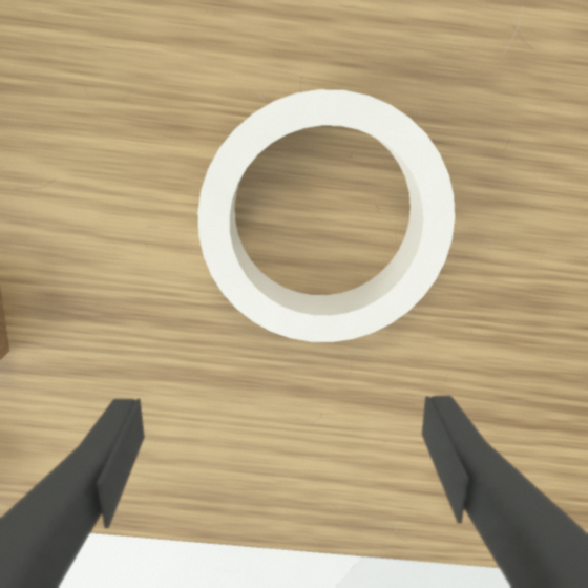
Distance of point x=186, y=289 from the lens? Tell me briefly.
Roughly 24.6 centimetres.
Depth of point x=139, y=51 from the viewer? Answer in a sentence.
The camera is 21.1 centimetres from point x=139, y=51.
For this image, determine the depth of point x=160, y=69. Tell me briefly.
21.3 centimetres.
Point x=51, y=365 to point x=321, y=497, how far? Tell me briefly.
approx 15.3 centimetres
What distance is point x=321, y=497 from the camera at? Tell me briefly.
28.8 centimetres, roughly.
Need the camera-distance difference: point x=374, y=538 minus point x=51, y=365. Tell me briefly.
by 4.0 centimetres
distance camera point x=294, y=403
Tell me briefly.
Maybe 26.8 centimetres.
